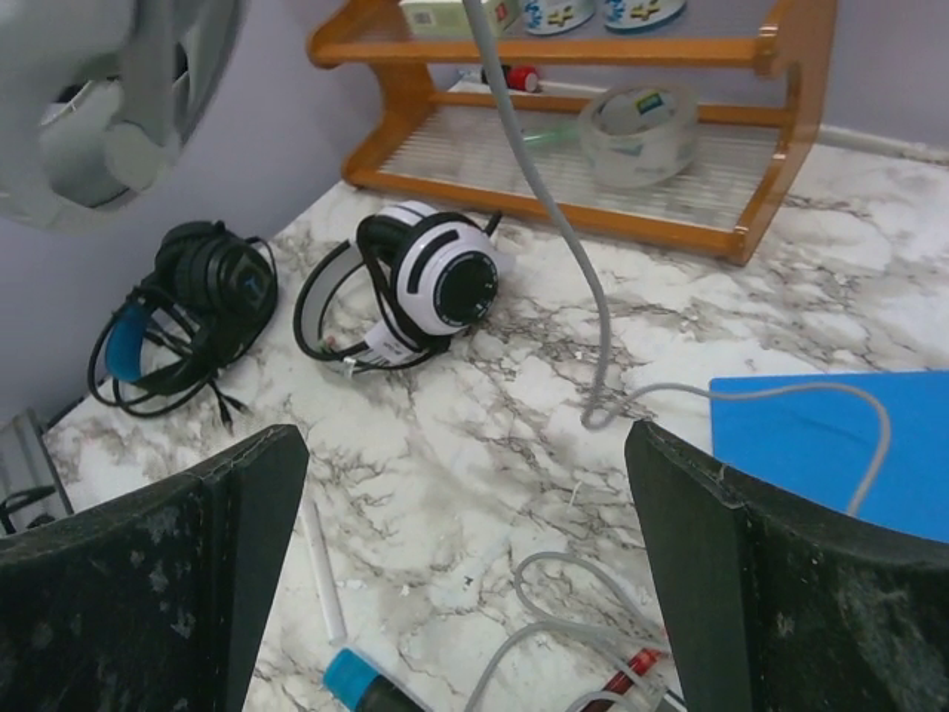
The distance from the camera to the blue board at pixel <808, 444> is 0.368 m.
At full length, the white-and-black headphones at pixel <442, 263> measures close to 0.176 m.
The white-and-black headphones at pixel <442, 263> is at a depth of 0.461 m.
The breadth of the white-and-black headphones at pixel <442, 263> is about 0.125 m.
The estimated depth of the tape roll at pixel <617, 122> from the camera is 0.572 m.
